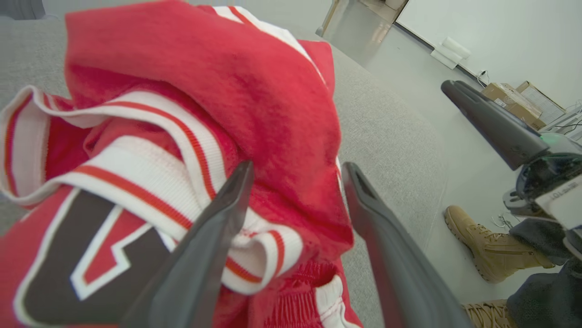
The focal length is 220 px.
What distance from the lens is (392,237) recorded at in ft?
0.221

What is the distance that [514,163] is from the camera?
0.143 metres

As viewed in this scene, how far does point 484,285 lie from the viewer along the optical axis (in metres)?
0.904

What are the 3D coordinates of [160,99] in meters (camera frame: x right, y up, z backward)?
(-0.052, 0.023, -0.087)

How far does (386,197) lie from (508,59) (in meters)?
3.714

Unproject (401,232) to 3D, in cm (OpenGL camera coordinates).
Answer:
(3.4, -2.3, -6.8)

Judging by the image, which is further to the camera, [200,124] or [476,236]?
[476,236]

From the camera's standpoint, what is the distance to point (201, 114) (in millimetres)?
91

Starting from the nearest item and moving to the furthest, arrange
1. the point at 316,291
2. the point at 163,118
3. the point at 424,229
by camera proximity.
the point at 163,118
the point at 316,291
the point at 424,229

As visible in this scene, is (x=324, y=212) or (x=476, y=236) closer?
(x=324, y=212)

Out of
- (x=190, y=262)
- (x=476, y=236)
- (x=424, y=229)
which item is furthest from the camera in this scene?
(x=476, y=236)

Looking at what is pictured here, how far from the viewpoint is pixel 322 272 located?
11.7 cm

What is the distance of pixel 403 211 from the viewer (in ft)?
0.862

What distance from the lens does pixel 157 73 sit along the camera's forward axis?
8.5 centimetres

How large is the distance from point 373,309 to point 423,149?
0.309 m

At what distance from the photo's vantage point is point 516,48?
98.19 inches

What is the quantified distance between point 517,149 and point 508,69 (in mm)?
3732

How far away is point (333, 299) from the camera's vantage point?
0.114 m

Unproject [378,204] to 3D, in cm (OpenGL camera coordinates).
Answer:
(3.2, -1.7, -7.9)

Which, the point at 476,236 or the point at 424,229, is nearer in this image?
the point at 424,229

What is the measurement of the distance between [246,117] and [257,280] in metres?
0.064

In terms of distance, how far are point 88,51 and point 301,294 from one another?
5.73 inches

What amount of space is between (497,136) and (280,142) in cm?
15.7
